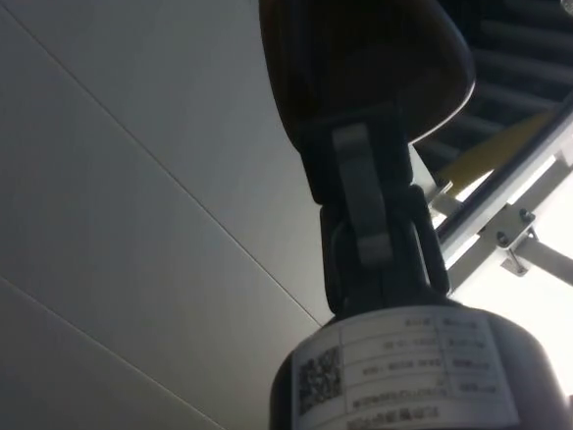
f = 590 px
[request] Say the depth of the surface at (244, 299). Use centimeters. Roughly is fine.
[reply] Around 143 centimeters.
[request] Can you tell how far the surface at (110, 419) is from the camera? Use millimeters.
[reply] About 1373 millimeters from the camera.
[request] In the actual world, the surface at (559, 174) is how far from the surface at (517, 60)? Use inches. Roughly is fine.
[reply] It comes to 24 inches.
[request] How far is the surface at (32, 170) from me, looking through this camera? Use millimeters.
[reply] Close to 1117 millimeters.
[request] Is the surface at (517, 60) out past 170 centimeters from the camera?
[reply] Yes
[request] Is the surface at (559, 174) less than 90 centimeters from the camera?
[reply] No
